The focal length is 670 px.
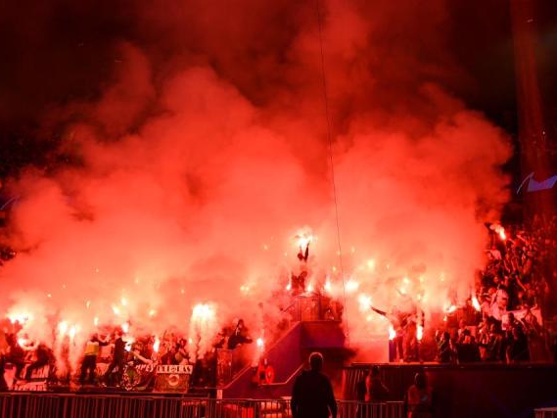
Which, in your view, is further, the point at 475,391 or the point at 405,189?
the point at 405,189

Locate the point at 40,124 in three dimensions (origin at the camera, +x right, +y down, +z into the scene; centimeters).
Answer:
(-713, -253, 1970)

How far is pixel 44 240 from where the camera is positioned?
51.3ft

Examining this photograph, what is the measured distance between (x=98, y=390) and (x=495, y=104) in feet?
38.0

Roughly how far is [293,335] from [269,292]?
1.86m

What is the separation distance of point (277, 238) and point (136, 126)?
4.41m

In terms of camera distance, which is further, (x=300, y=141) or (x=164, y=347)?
(x=300, y=141)

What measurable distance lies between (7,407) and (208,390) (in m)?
3.71

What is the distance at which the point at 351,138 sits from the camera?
53.7ft

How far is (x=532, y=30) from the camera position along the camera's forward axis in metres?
16.8

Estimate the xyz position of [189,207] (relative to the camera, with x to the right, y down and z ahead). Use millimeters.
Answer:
(-2149, -47, 16043)

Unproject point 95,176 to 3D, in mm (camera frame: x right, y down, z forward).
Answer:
(-4369, -772, 15750)

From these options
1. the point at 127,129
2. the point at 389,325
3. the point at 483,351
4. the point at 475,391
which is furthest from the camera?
the point at 127,129

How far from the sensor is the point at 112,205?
1553 centimetres

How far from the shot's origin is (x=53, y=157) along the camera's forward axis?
17.6m

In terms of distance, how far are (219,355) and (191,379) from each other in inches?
29.9

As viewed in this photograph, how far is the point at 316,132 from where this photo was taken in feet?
55.7

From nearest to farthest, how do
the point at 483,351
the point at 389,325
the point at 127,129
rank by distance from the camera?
1. the point at 483,351
2. the point at 389,325
3. the point at 127,129

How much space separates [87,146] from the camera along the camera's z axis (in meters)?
16.2

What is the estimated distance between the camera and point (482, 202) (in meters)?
15.2

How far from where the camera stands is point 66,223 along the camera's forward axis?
15.5 meters

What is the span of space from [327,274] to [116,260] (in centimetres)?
493
